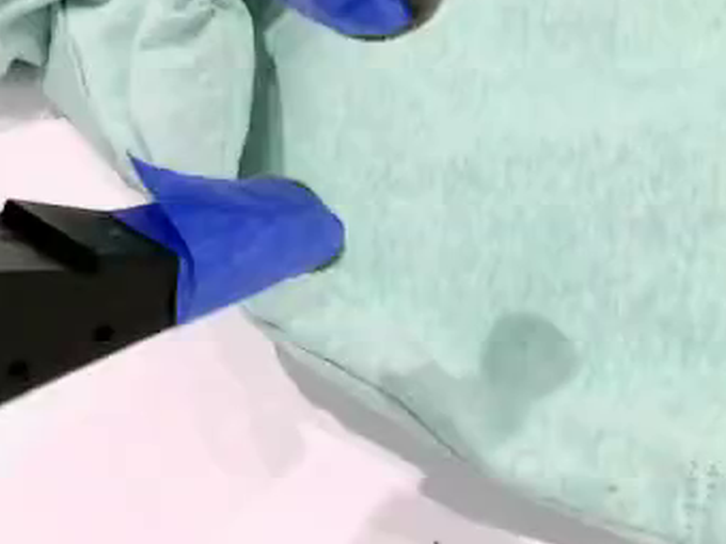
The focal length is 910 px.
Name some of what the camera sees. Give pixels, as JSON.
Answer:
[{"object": "cloth", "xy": [641, 82]}]

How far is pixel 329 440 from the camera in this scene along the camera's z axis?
0.16 meters

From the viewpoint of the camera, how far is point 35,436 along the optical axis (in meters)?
0.20

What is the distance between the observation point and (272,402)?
0.17m

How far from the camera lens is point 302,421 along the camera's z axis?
0.543 ft

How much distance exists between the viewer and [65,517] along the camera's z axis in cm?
18.6

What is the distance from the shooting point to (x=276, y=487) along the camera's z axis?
163 mm

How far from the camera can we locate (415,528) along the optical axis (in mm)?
146
